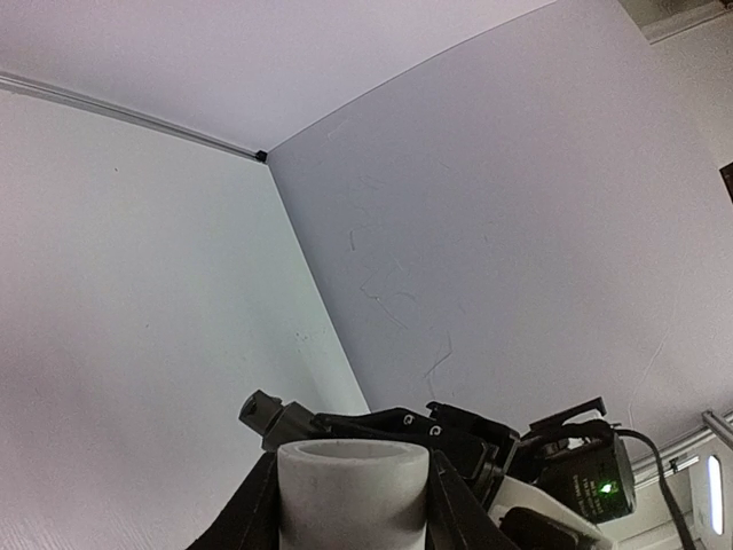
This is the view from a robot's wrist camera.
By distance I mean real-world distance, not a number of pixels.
How far is pixel <229, 383> located from pixel <530, 220>? No need to be exact. Approximately 65 cm.
Next: pixel <258, 347> or pixel <433, 170>, which is closer to the camera? Pixel <258, 347>, I think.
is the camera less than 100 cm away from pixel <496, 57> Yes.
Which is farther away in this picture, pixel <530, 220> or pixel <229, 383>? Probably pixel <530, 220>.
Can you tell how far pixel <142, 503> is from the camera? No need to be exact. Pixel <142, 503> sits about 31 cm away.
In the actual world, pixel <142, 503> is how far from pixel <433, 170>? No need to be exact. About 79 cm.
Range to pixel <365, 344>? No need to be exact. Roughly 88 cm.
